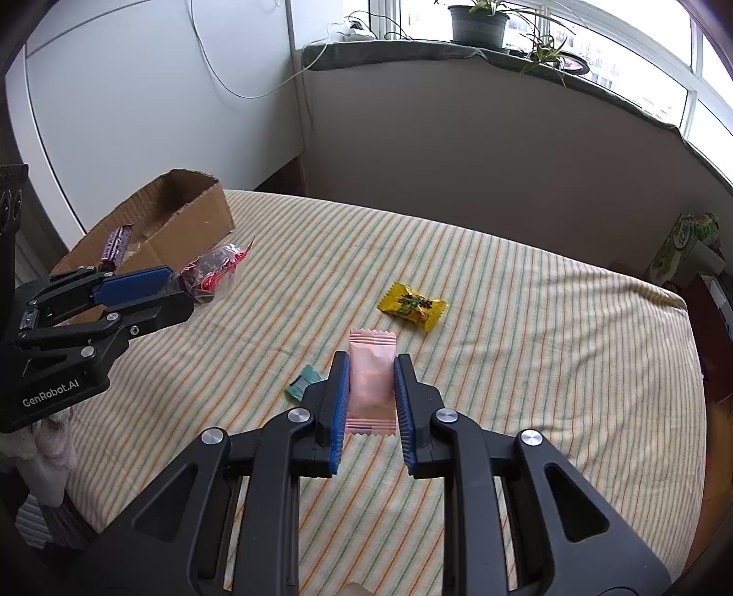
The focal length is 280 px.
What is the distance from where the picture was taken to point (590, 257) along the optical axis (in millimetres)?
601

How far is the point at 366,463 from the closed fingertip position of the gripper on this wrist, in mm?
69

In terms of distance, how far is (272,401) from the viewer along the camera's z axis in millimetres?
173

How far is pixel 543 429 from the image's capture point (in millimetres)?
146

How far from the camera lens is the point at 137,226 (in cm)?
29.9

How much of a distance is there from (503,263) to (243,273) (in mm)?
245

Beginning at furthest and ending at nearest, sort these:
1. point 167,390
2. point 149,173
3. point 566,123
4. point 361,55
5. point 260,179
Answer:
point 260,179 → point 361,55 → point 566,123 → point 149,173 → point 167,390

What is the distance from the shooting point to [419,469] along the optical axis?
0.213 ft

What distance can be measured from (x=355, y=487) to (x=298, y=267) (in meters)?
0.188

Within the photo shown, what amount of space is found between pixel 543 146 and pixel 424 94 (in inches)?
11.48

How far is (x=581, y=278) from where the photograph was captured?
227mm

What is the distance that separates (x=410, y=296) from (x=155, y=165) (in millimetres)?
481

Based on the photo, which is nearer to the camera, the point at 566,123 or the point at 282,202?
the point at 282,202

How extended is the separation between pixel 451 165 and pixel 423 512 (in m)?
0.678

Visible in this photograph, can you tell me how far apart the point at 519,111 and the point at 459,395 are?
1.938 feet

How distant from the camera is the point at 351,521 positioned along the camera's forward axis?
12.1 cm

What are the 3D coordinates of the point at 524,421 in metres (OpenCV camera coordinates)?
(0.104, 0.088, 0.153)

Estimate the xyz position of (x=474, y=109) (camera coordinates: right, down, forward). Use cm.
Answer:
(23.0, -39.3, 49.3)

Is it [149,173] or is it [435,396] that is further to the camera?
[149,173]

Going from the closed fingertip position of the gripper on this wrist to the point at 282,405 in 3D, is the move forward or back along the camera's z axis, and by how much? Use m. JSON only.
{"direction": "forward", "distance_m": 0.042}

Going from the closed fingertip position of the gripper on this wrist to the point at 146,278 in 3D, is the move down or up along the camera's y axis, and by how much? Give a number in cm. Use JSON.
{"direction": "up", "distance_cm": 4.4}

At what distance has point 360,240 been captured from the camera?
27.1 centimetres

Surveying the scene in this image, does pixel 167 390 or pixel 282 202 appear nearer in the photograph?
pixel 167 390

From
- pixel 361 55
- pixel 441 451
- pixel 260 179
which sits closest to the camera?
pixel 441 451

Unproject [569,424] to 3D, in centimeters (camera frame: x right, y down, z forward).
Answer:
(14.2, 9.5, 14.6)

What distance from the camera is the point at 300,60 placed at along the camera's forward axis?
20.91 inches

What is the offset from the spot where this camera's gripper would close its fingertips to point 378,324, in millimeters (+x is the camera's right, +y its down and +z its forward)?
(6, -11, 82)
